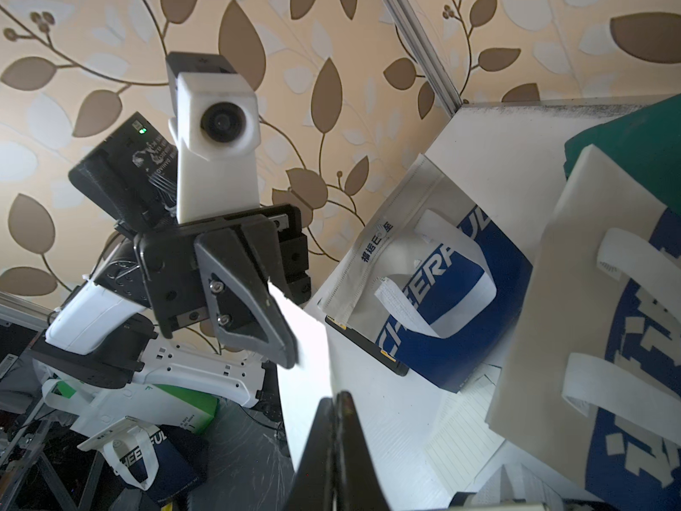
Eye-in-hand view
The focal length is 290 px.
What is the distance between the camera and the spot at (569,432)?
18.0 cm

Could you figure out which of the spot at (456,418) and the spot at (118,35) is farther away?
the spot at (118,35)

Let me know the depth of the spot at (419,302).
34.6 cm

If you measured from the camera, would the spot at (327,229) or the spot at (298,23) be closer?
the spot at (298,23)

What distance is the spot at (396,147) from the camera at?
81.9 cm

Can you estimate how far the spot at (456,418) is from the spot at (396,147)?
64.5 cm

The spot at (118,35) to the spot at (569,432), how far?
78.1 cm

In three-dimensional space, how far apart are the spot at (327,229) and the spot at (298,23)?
45.9 cm

